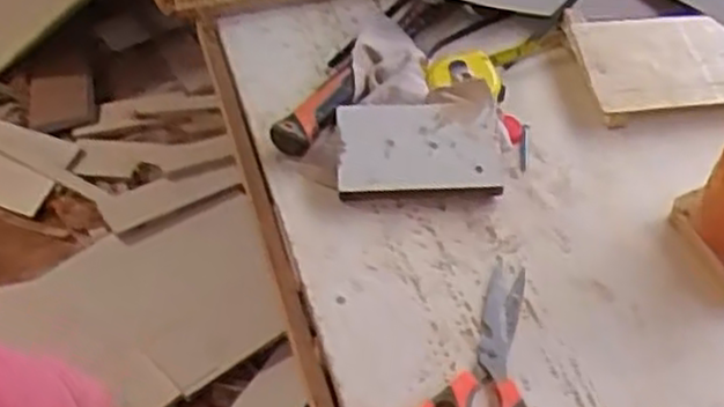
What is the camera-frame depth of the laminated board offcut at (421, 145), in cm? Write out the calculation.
Opposite edges: (339, 152), (502, 148)
Physical size across the view ~ 13.6 cm
Apparent size = sqrt((502 - 339)**2 + (152 - 148)**2) = 163 px
Focal length ~ 880 px
Depth = focal length * physical size / apparent size = 880 * 13.6 / 163 = 73.4 cm
